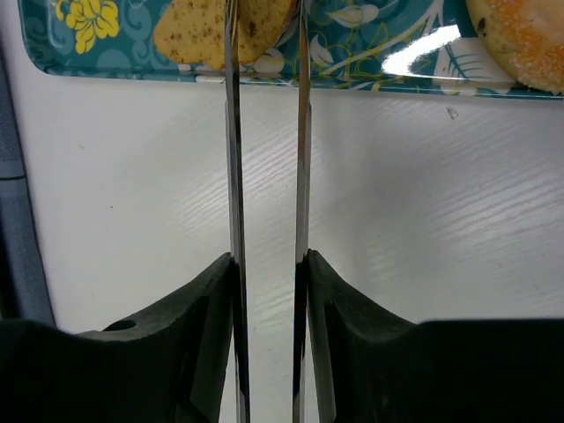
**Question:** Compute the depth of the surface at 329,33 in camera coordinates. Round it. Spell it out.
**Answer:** eighteen centimetres

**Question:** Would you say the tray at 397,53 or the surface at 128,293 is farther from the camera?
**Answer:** the surface at 128,293

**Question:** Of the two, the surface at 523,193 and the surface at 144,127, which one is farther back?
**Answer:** the surface at 144,127

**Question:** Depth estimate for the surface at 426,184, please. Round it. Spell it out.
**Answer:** nineteen centimetres

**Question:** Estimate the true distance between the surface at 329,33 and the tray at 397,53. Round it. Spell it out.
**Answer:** four centimetres

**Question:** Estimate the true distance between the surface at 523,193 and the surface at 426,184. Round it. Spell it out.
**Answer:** five centimetres

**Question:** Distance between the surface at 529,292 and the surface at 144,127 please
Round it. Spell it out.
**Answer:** twenty-five centimetres

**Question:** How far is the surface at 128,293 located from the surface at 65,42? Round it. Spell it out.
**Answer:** nineteen centimetres

